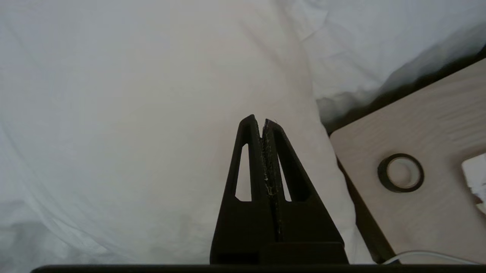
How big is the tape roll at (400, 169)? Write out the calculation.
True size ≈ 5.6 cm
Edges: (400, 153), (400, 192)
Apparent size = 192 − 153 = 39 px
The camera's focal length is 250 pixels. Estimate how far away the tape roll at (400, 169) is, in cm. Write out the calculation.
Distance from the camera = focal length × true size ÷ apparent size = 250 × 5.6 ÷ 39 = 35.9 cm
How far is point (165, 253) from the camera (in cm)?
28.0
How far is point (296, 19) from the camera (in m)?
0.357
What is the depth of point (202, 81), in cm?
27.0
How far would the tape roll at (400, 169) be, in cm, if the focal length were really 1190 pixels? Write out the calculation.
Distance from the camera = focal length × true size ÷ apparent size = 1190 × 5.6 ÷ 39 = 170.9 cm
